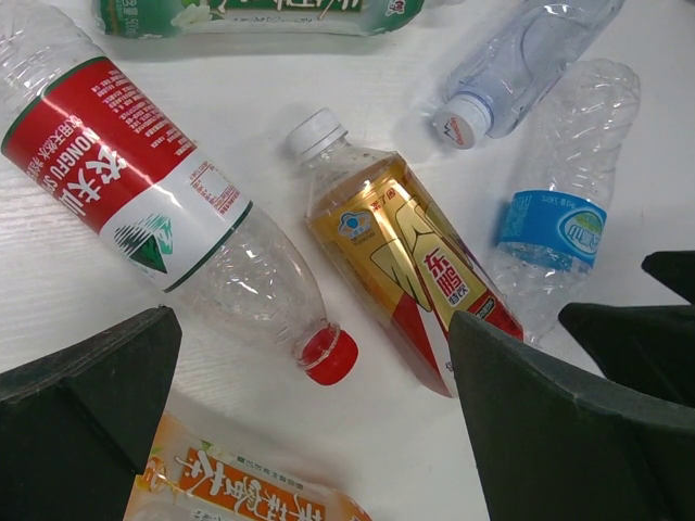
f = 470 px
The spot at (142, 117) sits 197 mm from the camera.
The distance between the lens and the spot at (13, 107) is 176 mm.
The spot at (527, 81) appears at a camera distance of 302 mm.
